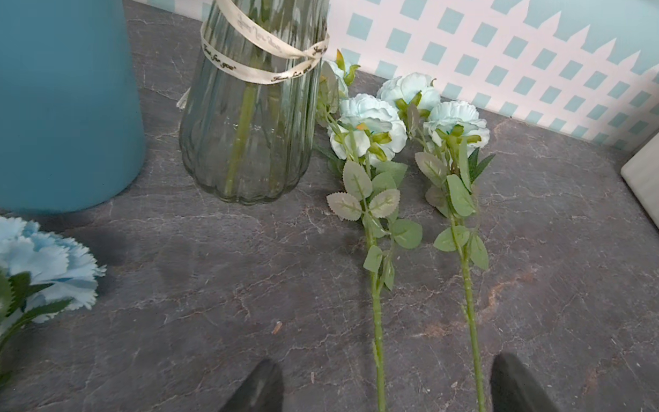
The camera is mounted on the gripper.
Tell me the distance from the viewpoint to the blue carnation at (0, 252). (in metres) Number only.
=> 0.198
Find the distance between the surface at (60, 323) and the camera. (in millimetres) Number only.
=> 236
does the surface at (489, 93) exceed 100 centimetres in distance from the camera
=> No
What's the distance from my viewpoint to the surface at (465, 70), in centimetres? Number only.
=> 53.4
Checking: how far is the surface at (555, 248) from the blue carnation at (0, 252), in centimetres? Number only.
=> 47.2
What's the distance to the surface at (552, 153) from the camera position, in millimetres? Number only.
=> 533
